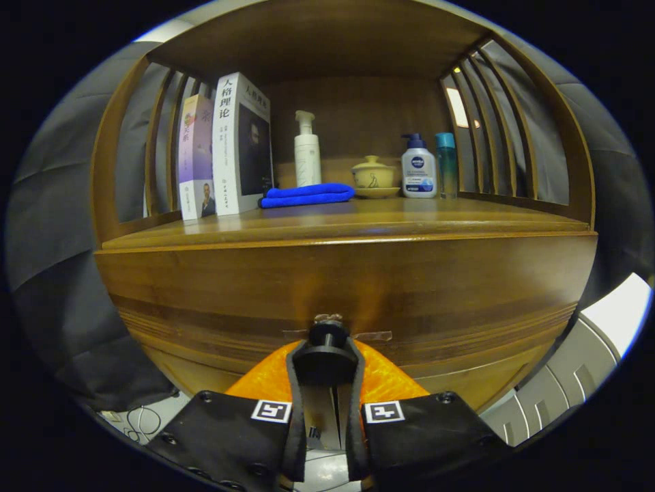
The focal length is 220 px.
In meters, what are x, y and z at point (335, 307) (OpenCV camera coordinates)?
(0.005, 0.044, 0.135)

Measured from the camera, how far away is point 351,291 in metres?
0.132

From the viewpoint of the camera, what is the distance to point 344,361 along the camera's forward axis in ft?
0.339

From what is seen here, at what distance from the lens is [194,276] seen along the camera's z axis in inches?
5.58

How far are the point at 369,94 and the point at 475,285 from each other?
19.34 inches

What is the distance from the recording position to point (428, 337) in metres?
0.136

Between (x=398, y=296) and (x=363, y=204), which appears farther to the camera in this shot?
(x=363, y=204)

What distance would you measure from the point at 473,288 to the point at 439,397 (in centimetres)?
9.0

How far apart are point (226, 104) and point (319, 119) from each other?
234 millimetres

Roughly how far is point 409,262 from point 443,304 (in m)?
0.045

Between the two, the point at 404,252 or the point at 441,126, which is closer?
the point at 404,252

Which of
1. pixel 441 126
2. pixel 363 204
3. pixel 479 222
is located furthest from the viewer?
pixel 441 126

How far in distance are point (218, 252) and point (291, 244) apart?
0.051m

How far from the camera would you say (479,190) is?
1.074 feet

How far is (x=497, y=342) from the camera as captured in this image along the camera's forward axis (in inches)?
5.24

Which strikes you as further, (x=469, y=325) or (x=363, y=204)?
(x=363, y=204)

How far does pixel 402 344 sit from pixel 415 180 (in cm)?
31.0

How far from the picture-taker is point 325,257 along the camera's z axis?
0.418ft

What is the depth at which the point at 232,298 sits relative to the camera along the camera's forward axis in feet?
0.466

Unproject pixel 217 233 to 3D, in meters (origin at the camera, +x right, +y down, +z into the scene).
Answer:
(-0.074, -0.010, 0.139)

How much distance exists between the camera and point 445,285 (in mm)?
125

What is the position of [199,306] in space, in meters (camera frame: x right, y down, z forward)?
(-0.101, 0.053, 0.148)

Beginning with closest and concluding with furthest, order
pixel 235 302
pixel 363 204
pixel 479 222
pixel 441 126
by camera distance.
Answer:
1. pixel 479 222
2. pixel 235 302
3. pixel 363 204
4. pixel 441 126
